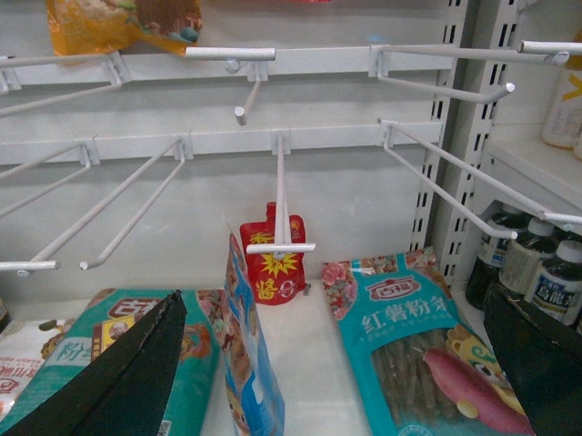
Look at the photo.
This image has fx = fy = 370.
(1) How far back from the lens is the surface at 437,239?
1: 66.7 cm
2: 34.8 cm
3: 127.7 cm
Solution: 1
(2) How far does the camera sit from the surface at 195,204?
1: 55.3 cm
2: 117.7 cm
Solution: 1
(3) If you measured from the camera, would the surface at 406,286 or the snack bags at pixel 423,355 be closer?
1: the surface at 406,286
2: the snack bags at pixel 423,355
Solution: 2
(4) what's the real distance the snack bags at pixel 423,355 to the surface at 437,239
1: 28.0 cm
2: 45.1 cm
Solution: 1
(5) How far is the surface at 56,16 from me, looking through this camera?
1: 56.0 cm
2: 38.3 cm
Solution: 2
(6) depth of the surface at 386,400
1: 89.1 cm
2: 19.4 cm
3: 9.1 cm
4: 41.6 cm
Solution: 4
